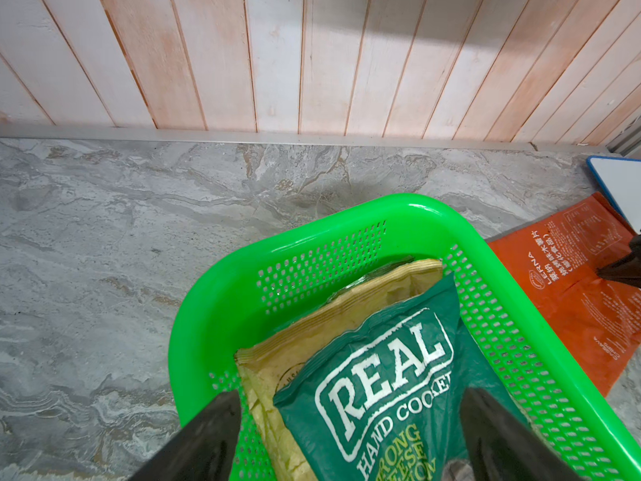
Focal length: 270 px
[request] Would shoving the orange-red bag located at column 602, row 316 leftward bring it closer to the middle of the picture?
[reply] Yes
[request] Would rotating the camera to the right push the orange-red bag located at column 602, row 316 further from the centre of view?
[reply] No
